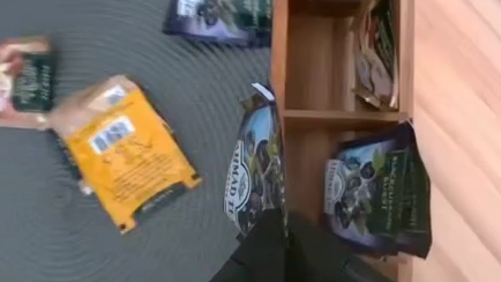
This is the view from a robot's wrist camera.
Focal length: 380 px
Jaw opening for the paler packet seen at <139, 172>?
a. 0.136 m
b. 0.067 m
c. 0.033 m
b. 0.067 m

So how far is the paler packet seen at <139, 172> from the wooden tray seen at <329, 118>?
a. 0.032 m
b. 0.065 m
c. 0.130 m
c. 0.130 m

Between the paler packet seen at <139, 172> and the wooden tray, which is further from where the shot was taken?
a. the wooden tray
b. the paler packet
b. the paler packet

